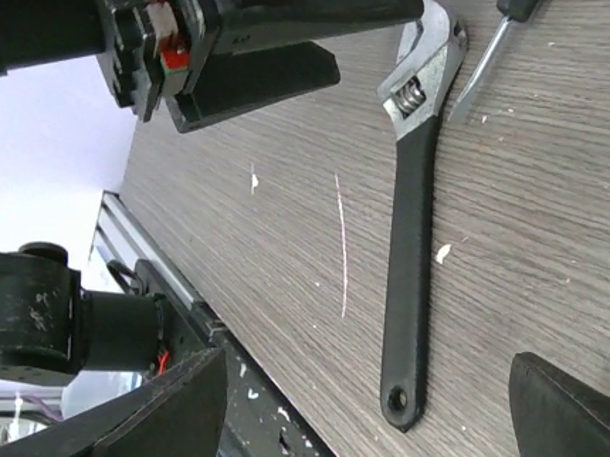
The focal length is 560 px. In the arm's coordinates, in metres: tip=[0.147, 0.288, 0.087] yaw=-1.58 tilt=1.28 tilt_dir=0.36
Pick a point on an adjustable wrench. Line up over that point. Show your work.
Adjustable wrench: at (414, 91)
Spot straight below the gripper: (533, 379)
Error right in the image ≈ -0.043 m
Error up in the image ≈ 0.131 m
Image right, in the arm's axes = (cos(yaw), sin(yaw)) = (cos(-1.58), sin(-1.58)) = (-0.009, -1.000)
Image up, in the arm's axes = (-sin(yaw), cos(yaw)) = (1.000, -0.009)
Move = error right · image right + error up · image up = -0.043 · (-0.009, -1.000) + 0.131 · (1.000, -0.009) = (0.131, 0.042) m
New position = tip + move = (0.147, 0.288) + (0.131, 0.042) = (0.278, 0.330) m
Distance to move = √(0.131² + 0.042²) = 0.138 m
Lined up before moving (within 0.02 m)? 0.138 ≥ 0.02, so no
